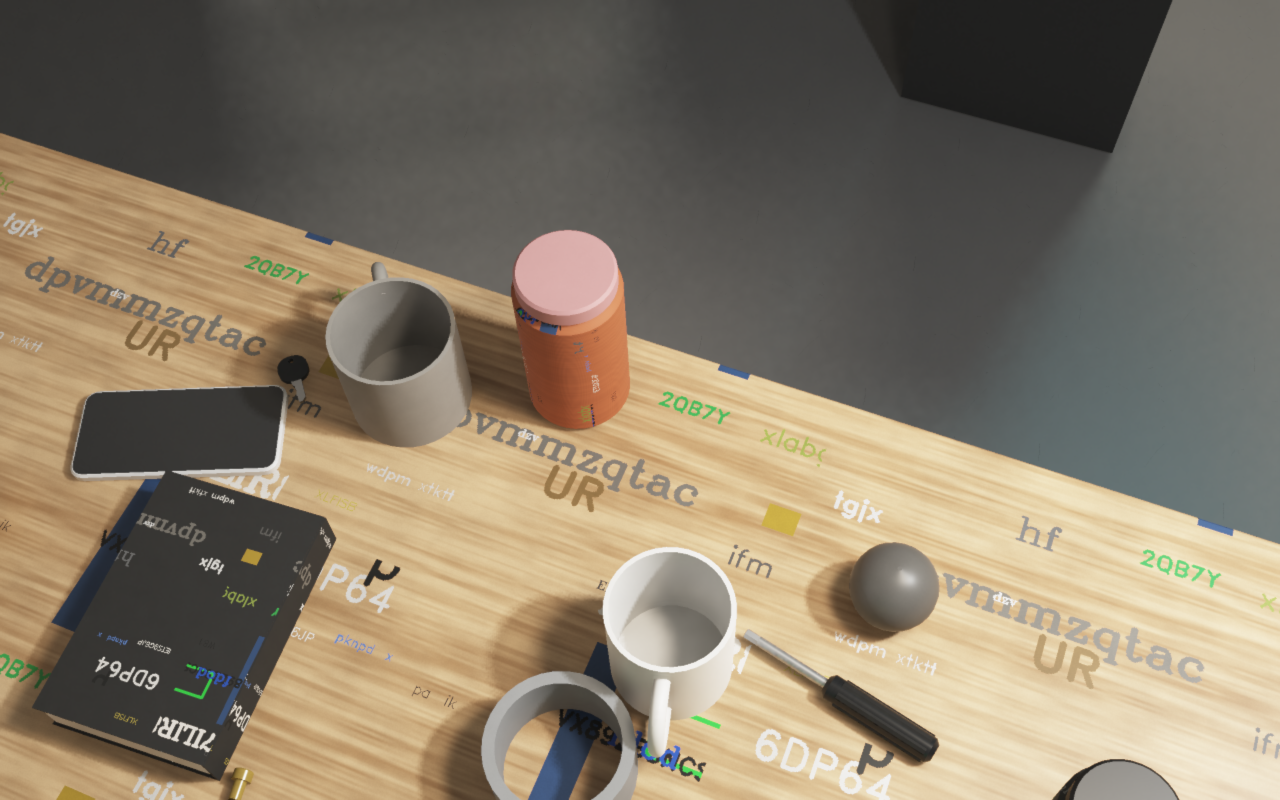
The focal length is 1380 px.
Find the distance between the jar @ <572, 328> and the ball @ <894, 586>. Answer in m.
0.257 m
depth from camera for the screwdriver @ <861, 706>
Answer in m.
0.850 m
Estimate depth: the jar @ <572, 328>. Answer in m.
0.869 m
How far is the phone @ <180, 433> from where the picture was taken? Answer in m.
0.976 m
